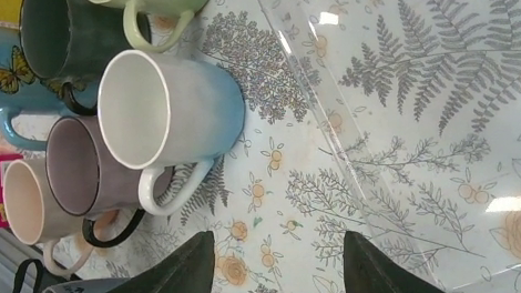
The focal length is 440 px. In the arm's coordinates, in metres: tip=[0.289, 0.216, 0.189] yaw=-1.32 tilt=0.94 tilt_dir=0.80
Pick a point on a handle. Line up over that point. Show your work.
Handle: at (134, 7)
Where the gripper would land: (433, 190)
Gap right in the image ≈ -0.205 m
Gap up in the image ≈ 0.134 m
Image right, in the arm's axes = (cos(yaw), sin(yaw)) = (cos(-1.32), sin(-1.32)) = (0.248, -0.969)
Image up, in the arm's axes = (-sin(yaw), cos(yaw)) = (0.969, 0.248)
Move = gap right * image right + gap up * image up = -0.205 * (0.248, -0.969) + 0.134 * (0.969, 0.248) = (0.079, 0.232) m
New position = tip + move = (0.289, 0.216) + (0.079, 0.232) = (0.368, 0.448) m
Distance to move = sqrt(0.079^2 + 0.232^2) = 0.245 m
Lined up to begin with (within 0.02 m)? 0.245 >= 0.02, so no
